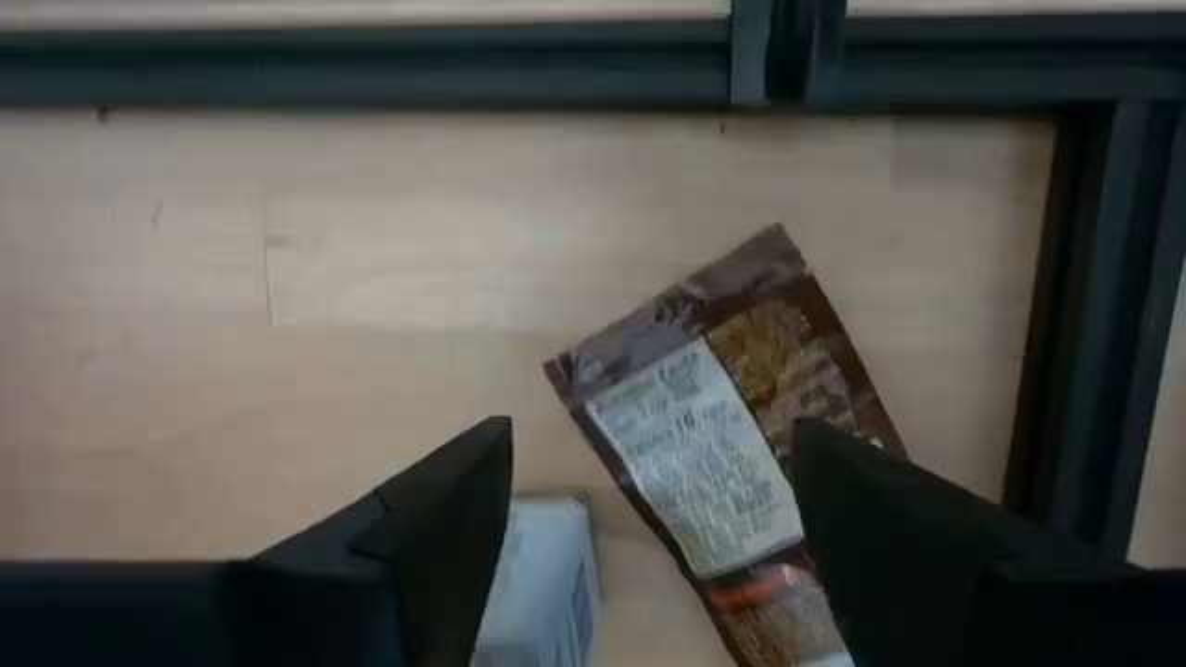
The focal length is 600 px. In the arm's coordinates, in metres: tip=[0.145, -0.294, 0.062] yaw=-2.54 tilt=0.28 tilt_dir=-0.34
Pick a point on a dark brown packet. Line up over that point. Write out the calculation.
Dark brown packet: at (727, 441)
Going straight down, the gripper lands at: (670, 370)
Error right in the picture ≈ 0.016 m
Error up in the picture ≈ -0.021 m
Picture right, in the arm's axes = (cos(yaw), sin(yaw)) = (cos(-2.54), sin(-2.54)) = (-0.824, -0.566)
Picture up, in the arm's axes = (-sin(yaw), cos(yaw)) = (0.566, -0.824)
Move = error right × picture right + error up × picture up = 0.016 × (-0.824, -0.566) + (-0.021) × (0.566, -0.824) = (-0.025, 0.008) m
Target = tip + move = (0.145, -0.294) + (-0.025, 0.008) = (0.120, -0.286) m
Distance to move = √((-0.025)² + 0.008²) = 0.026 m
Lined up to begin with (within 0.02 m)? 0.026 ≥ 0.02, so no
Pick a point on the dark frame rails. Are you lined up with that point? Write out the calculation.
Dark frame rails: at (558, 58)
Going straight down, the gripper lands at: (670, 370)
Error right in the picture ≈ -0.029 m
Error up in the picture ≈ 0.083 m
Picture right, in the arm's axes = (cos(yaw), sin(yaw)) = (cos(-2.54), sin(-2.54)) = (-0.824, -0.566)
Picture up, in the arm's axes = (-sin(yaw), cos(yaw)) = (0.566, -0.824)
Move = error right × picture right + error up × picture up = -0.029 × (-0.824, -0.566) + 0.083 × (0.566, -0.824) = (0.071, -0.052) m
Target = tip + move = (0.145, -0.294) + (0.071, -0.052) = (0.216, -0.346) m
Distance to move = √(0.071² + (-0.052)²) = 0.088 m
Lined up (within 0.02 m)? 0.088 ≥ 0.02, so no
